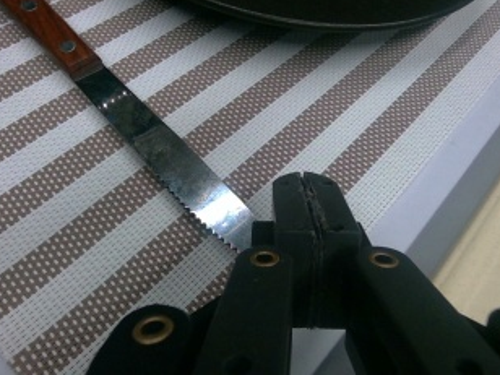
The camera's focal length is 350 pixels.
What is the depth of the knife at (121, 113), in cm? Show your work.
Physical span ≈ 1.3 cm
Edges: (111, 124), (137, 98)
Span in pixels = √((137 − 111)² + (124 − 98)²) = 37 px
Depth = focal length × physical span / span in pixels = 350 × 1.3 / 37 = 12.3 cm
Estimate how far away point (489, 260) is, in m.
0.12
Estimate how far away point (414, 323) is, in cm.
5.5
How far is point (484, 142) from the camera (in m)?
0.14
